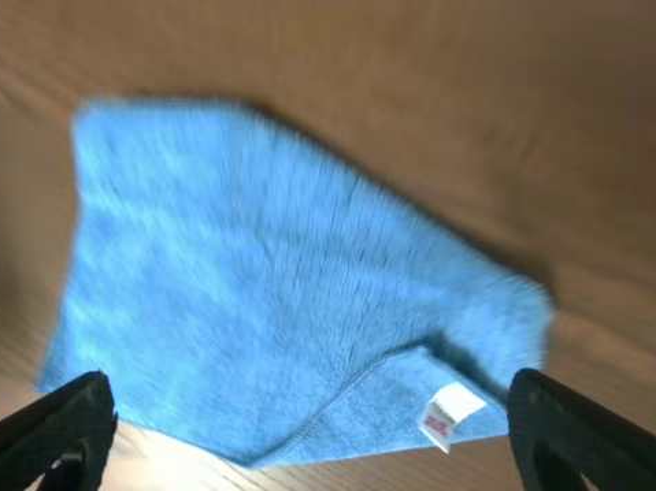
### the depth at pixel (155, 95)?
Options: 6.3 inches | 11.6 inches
11.6 inches

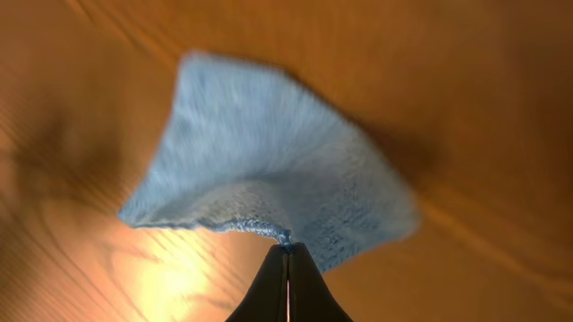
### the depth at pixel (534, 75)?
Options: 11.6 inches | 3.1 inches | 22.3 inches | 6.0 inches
11.6 inches

